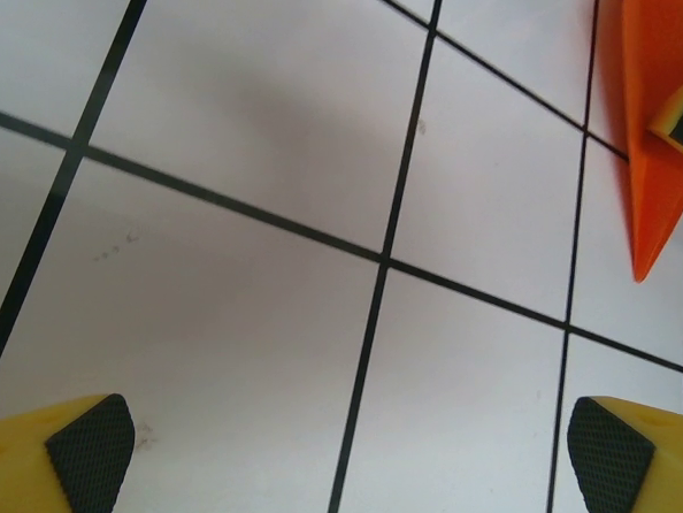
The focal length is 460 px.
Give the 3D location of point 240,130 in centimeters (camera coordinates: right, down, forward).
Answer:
(-3.1, -3.9, 14.2)

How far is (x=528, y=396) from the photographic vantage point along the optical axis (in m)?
0.186

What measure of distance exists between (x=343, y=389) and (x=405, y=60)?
0.125m

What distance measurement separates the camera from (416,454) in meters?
0.158

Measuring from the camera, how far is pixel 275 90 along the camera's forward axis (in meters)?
0.149

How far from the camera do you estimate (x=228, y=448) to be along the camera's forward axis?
0.129 m

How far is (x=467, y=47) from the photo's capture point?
0.635 ft

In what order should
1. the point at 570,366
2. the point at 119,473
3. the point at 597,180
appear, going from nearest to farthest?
the point at 119,473, the point at 570,366, the point at 597,180

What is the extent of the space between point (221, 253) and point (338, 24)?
0.095 metres

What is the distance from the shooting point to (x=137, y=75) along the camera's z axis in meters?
0.129

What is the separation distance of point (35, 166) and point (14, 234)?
0.059 ft

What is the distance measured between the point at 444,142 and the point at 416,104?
0.061ft

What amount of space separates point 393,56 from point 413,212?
0.200ft

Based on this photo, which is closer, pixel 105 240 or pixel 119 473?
pixel 119 473

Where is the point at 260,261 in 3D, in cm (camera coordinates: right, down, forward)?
(-2.5, 0.2, 14.0)

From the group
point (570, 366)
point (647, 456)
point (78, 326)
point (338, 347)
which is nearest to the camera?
point (647, 456)

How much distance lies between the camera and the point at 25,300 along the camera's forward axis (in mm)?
111

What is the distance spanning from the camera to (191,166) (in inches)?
5.25

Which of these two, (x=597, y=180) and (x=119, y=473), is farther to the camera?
(x=597, y=180)

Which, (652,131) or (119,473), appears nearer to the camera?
(119,473)

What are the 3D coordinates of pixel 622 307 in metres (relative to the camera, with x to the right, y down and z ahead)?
(0.139, 0.025, 0.223)

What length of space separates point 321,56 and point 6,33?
91mm

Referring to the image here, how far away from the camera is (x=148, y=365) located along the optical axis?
0.400ft
